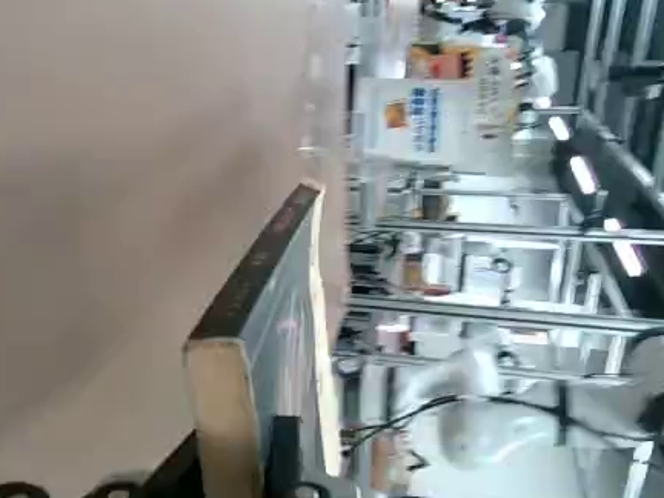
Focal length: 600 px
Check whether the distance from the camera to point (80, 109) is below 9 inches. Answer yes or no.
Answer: No.
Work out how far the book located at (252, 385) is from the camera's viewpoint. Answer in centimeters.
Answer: 11.4 centimeters, roughly.
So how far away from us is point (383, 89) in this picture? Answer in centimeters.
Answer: 120.9 centimeters from the camera.
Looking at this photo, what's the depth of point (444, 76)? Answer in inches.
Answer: It's 49.0 inches away.
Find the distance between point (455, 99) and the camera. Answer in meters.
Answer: Maybe 1.222 meters.
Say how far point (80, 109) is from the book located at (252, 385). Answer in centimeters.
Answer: Roughly 39.8 centimeters.
